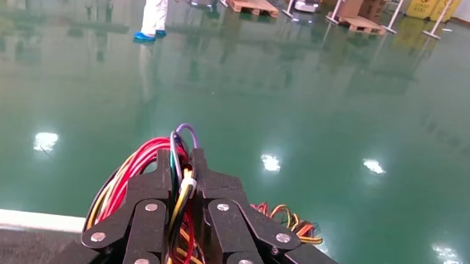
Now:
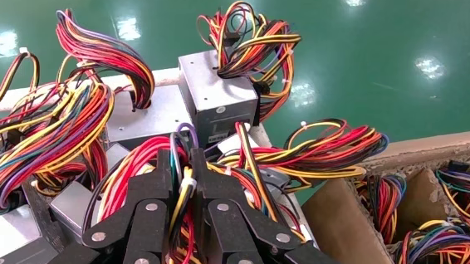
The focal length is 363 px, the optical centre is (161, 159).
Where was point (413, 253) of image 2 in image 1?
out of view
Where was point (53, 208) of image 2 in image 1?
out of view
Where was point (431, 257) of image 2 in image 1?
out of view
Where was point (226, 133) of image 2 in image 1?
out of view
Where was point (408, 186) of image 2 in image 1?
out of view
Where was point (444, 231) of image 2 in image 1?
out of view
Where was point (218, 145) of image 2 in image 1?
out of view
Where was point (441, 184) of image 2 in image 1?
out of view
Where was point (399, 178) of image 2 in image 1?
out of view
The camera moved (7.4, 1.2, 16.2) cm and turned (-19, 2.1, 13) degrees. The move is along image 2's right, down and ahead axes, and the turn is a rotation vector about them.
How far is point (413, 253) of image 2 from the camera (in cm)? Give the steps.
In image 1: out of view, so can't triangulate
Depth: about 33.0 cm
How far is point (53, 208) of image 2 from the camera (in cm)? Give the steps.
In image 1: out of view, so can't triangulate
Depth: about 31.7 cm
